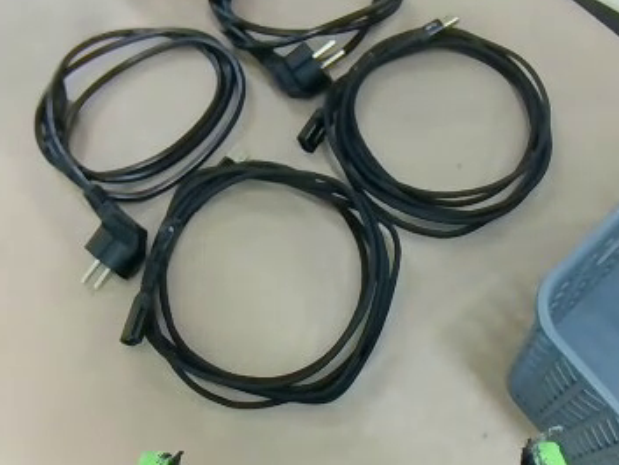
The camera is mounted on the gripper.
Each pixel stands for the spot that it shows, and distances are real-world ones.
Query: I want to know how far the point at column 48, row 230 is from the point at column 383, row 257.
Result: 24.4 centimetres
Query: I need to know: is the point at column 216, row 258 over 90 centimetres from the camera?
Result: Nope
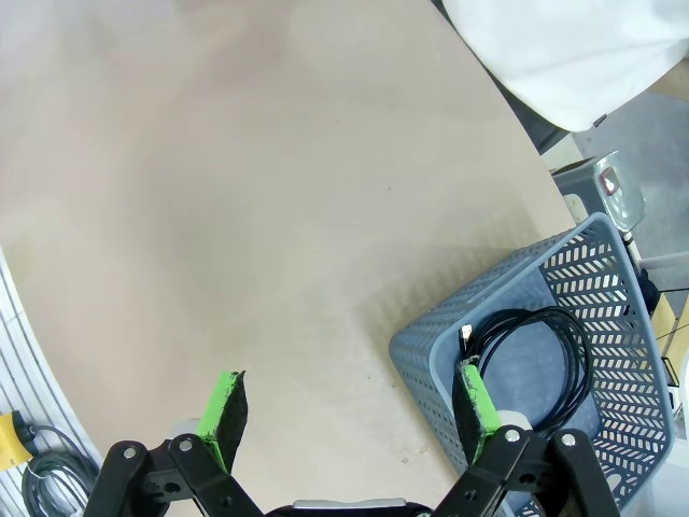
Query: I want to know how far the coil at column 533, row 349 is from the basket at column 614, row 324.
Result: 9.8 centimetres
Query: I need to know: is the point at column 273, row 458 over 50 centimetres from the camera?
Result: Nope
